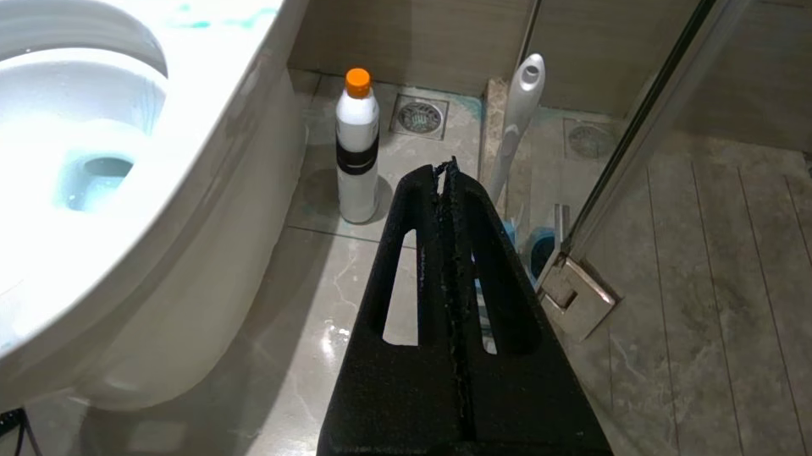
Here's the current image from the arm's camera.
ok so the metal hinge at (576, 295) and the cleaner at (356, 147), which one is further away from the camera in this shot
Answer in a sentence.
My answer is the cleaner.
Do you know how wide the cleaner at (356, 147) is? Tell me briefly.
6.0 cm
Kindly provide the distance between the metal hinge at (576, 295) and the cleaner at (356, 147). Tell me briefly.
Roughly 36.0 cm in a straight line.
